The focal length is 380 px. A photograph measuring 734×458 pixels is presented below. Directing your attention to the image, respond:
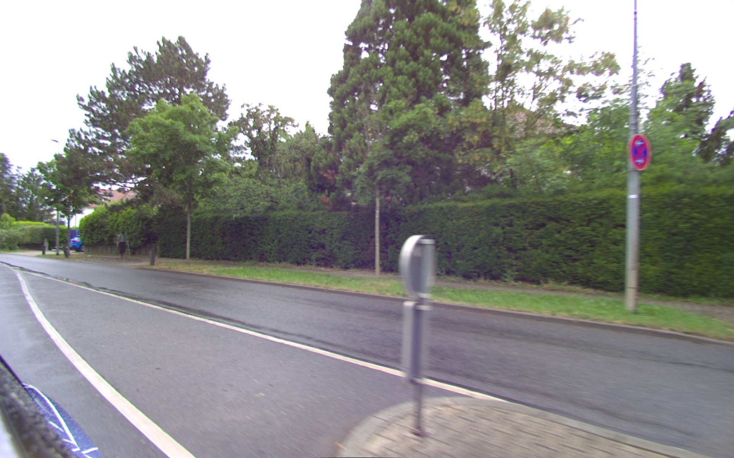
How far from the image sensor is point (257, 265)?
1699cm

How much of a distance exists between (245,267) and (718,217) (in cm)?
1533

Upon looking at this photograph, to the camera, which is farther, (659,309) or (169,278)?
(169,278)

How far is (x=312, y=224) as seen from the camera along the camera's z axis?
1477 cm

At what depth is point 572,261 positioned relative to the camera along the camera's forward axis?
925 centimetres

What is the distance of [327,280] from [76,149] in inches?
721

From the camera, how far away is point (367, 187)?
41.4 ft

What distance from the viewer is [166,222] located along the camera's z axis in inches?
876

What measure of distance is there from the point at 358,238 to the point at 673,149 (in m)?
9.06

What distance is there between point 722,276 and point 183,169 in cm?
1586

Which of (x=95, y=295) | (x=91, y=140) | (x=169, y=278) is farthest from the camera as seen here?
(x=91, y=140)

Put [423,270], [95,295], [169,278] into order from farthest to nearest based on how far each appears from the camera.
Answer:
[169,278] → [423,270] → [95,295]

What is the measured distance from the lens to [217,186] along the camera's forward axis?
14.7 m

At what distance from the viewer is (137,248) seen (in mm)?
26000

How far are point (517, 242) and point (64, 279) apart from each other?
15204 mm

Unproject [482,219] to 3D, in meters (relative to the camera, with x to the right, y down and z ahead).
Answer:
(3.38, -0.22, 10.60)

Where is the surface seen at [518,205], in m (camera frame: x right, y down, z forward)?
(4.19, -0.58, 10.12)

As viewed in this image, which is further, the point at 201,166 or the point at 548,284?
the point at 201,166

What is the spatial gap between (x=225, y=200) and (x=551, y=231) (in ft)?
38.4

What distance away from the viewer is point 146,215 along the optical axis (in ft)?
83.9

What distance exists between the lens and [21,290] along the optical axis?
10753 mm

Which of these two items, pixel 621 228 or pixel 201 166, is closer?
pixel 621 228

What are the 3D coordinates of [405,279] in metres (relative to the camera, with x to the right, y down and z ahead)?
(1.34, 1.54, 11.73)
